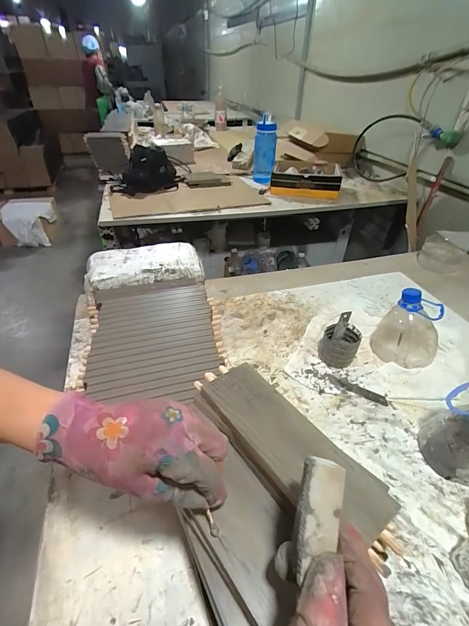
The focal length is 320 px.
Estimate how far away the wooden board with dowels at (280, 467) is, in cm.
31.0
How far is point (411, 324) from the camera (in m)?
0.525
